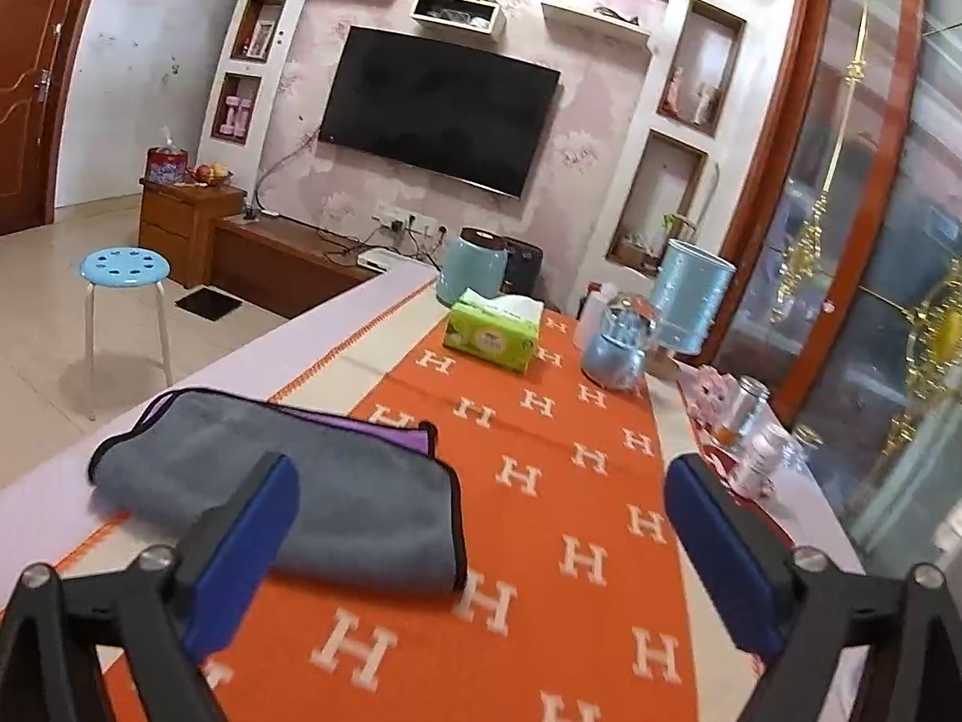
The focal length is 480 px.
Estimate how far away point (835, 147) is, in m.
1.01
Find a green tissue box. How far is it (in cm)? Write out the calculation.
Location: (499, 331)
Opposite edges: (450, 311), (538, 340)
Size in the image = √((538 - 450)² + (340 - 311)²) = 93 px
Real size ≈ 13.5 cm
Distance = focal length × real size / size in the image = 480 × 13.5 / 93 = 69.7 cm
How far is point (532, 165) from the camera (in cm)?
219.4
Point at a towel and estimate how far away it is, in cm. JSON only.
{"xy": [381, 506], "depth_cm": 36.7}
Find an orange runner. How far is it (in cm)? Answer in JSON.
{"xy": [543, 684], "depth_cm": 26.2}
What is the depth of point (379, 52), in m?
2.10
